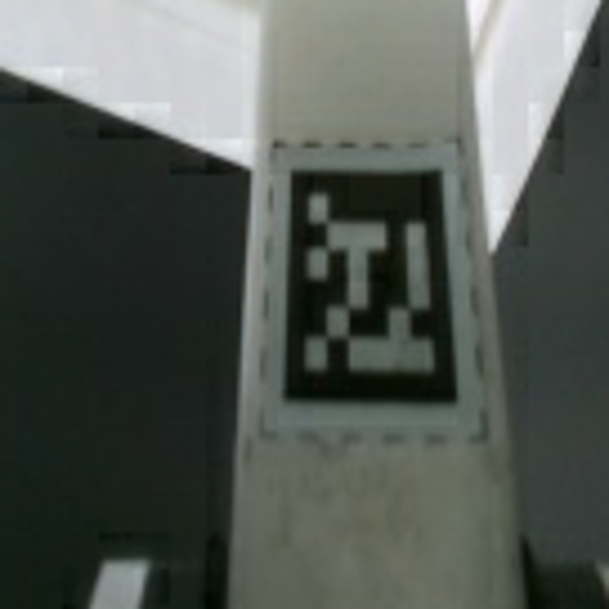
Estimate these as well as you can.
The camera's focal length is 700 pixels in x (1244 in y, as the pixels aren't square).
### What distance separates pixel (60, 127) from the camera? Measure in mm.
The camera is 209 mm from pixel (60, 127).

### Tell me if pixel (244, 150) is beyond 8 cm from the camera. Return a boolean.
true

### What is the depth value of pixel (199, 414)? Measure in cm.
About 26.5 cm.

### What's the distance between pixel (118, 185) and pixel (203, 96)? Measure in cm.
Best guess: 5.7 cm.

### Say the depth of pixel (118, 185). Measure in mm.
Close to 218 mm.

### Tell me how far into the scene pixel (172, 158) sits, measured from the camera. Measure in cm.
Its depth is about 21.4 cm.

